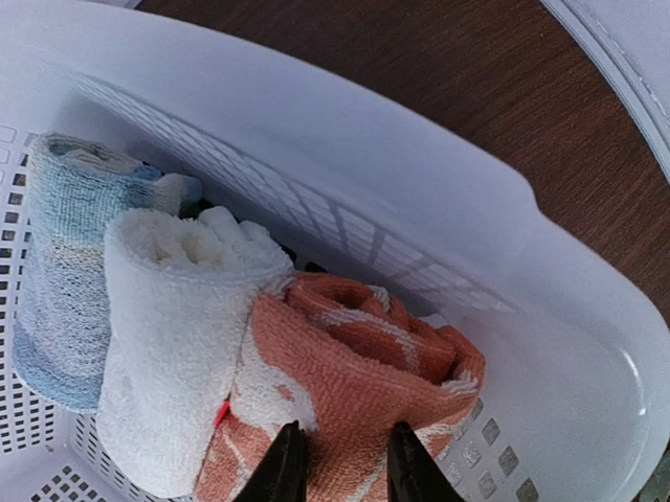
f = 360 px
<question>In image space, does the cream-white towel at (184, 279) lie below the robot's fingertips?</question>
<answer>No</answer>
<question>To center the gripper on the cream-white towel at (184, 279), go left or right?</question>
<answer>Left</answer>
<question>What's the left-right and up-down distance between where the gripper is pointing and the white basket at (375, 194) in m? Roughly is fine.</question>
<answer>Right by 0.00m, then up by 0.07m</answer>
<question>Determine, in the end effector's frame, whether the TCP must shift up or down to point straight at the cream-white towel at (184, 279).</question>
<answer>Up</answer>
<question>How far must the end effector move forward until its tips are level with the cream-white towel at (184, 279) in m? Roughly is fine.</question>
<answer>0.02m</answer>
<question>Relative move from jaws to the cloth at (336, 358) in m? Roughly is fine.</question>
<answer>Left by 0.00m, then up by 0.03m, then forward by 0.00m</answer>
